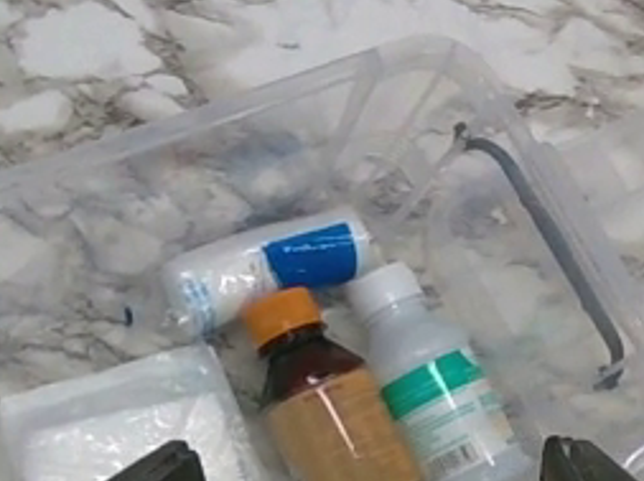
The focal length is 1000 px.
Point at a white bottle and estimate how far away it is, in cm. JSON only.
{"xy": [441, 398], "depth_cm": 38.6}
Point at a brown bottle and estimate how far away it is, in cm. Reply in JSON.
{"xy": [350, 461], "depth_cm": 36.6}
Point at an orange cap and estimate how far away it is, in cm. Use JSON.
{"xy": [283, 311], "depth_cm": 38.5}
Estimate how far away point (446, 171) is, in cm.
46.4
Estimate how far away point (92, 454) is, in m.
0.356
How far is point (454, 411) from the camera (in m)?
0.386
